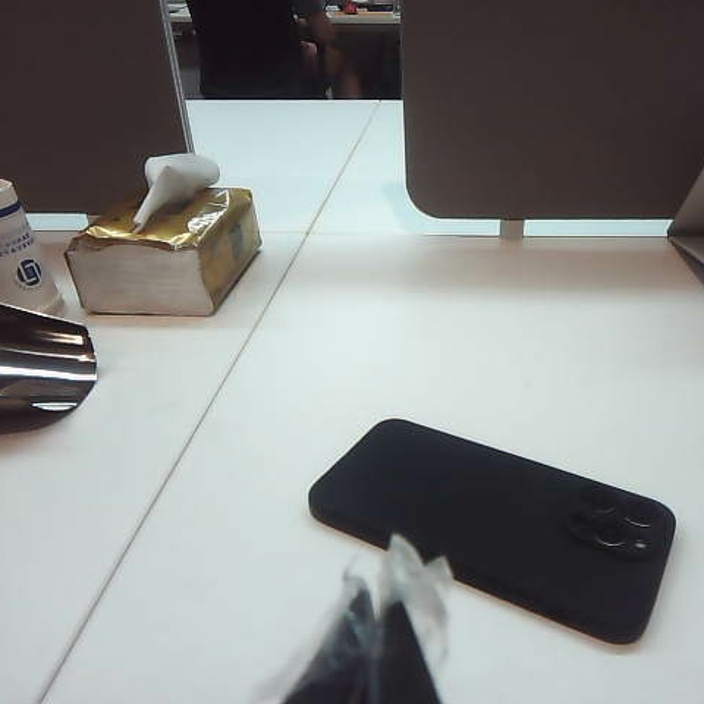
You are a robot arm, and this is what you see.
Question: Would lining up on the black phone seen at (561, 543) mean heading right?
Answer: Yes

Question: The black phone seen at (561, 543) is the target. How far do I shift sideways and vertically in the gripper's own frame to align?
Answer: You'd move 6 centimeters to the right and 13 centimeters down.

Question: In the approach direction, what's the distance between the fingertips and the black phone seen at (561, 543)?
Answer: Looks like 15 centimeters.

